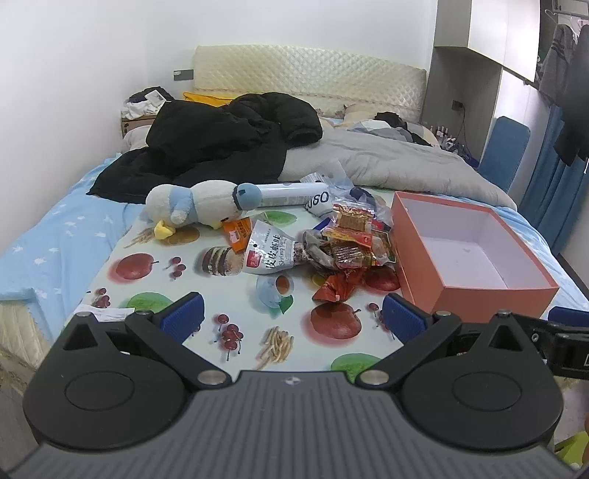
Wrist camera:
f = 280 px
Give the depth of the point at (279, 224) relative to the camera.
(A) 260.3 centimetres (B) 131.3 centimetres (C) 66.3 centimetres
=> C
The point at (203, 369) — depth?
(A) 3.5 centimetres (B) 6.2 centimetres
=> B
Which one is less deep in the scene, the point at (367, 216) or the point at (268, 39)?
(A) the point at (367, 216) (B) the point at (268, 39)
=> A
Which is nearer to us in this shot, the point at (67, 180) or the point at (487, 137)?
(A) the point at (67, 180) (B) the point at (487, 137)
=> A
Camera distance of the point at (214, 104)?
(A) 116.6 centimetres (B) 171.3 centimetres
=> B
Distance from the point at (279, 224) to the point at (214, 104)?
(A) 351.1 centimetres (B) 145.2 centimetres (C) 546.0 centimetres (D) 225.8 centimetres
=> B
